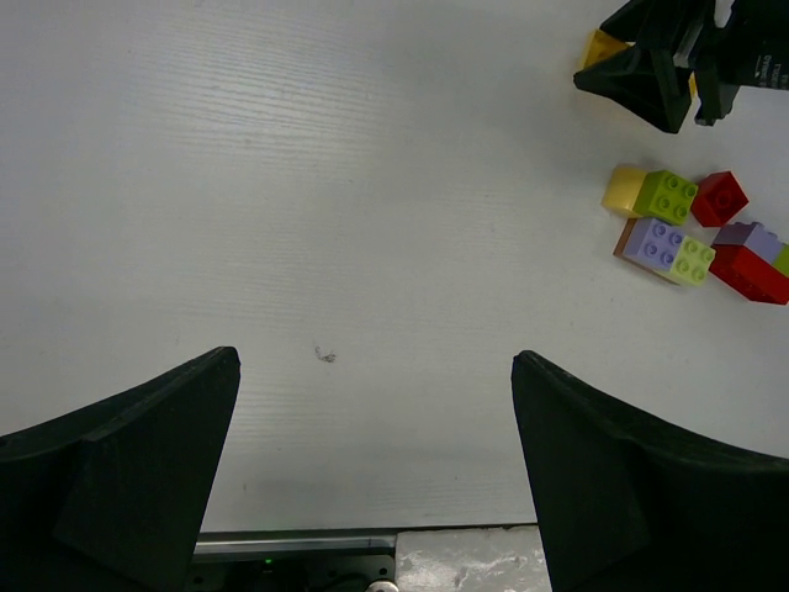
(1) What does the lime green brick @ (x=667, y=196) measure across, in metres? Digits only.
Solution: 0.04
